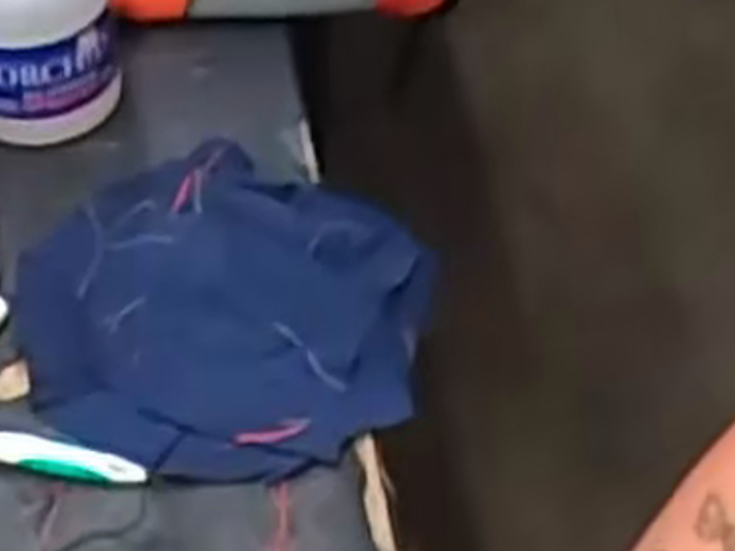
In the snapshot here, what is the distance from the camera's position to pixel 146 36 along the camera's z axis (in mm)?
734

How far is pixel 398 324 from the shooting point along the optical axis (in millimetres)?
629

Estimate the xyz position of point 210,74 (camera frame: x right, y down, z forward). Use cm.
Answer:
(-8.1, -10.3, 74.4)

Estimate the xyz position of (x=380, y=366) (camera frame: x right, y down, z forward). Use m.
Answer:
(0.004, 0.037, 0.612)

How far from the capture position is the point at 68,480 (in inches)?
22.43

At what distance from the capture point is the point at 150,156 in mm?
714

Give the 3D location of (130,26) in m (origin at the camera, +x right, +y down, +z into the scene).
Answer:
(-0.120, -0.126, 0.727)

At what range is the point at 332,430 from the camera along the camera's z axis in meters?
0.586

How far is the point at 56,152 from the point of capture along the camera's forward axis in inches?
27.56

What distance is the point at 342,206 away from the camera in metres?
0.646

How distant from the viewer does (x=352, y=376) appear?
0.605 metres

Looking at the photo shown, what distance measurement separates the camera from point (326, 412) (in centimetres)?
59.0
